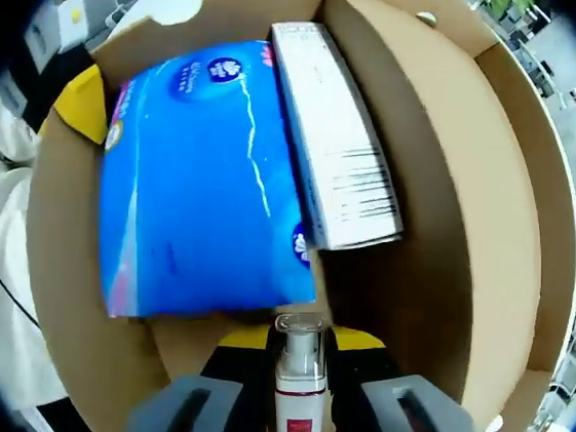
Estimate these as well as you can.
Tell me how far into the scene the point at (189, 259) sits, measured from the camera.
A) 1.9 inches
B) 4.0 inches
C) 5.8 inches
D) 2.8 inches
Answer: D
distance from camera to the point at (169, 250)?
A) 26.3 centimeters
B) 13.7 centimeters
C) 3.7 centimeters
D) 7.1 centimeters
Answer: D
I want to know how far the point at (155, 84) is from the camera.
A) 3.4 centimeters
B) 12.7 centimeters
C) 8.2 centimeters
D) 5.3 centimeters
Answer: C
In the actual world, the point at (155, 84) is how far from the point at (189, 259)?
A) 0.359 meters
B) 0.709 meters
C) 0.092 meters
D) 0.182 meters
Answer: C
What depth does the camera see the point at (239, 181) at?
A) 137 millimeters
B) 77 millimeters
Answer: B
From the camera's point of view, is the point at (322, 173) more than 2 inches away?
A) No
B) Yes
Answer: B
